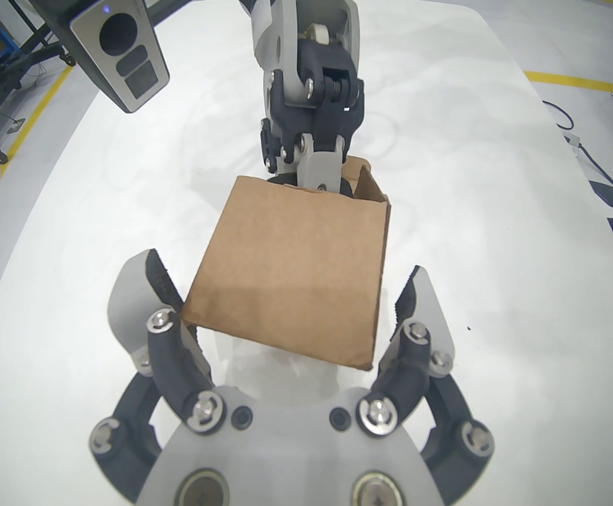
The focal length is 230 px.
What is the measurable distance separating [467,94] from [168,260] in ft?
1.259

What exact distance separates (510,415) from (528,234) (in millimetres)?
148

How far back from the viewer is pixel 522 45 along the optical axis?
1259 millimetres

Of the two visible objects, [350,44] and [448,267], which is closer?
[350,44]

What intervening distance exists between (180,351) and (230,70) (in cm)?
35.9

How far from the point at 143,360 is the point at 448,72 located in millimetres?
426

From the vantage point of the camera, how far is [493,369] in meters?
0.149

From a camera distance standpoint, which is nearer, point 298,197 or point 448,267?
point 298,197

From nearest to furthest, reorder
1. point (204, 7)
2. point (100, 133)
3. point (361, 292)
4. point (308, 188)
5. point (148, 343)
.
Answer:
point (148, 343)
point (361, 292)
point (308, 188)
point (100, 133)
point (204, 7)

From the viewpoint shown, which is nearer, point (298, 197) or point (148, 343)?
point (148, 343)

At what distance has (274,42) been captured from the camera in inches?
4.41

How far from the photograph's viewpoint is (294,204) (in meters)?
0.114

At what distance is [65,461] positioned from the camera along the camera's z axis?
0.445 ft

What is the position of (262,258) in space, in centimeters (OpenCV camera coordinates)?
(-1.4, 0.0, 10.3)

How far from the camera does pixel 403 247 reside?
188 millimetres

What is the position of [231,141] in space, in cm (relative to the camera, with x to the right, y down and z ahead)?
(-6.6, -12.3, 24.2)

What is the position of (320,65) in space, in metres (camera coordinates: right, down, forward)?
(0.011, -0.079, 0.091)

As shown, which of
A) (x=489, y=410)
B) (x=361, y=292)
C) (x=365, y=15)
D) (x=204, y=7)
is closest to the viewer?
(x=361, y=292)

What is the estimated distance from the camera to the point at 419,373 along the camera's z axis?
0.227 ft

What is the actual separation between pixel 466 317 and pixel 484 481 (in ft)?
0.336

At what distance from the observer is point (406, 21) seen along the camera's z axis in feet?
1.090

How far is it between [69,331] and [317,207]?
0.710 ft

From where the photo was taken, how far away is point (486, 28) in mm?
331
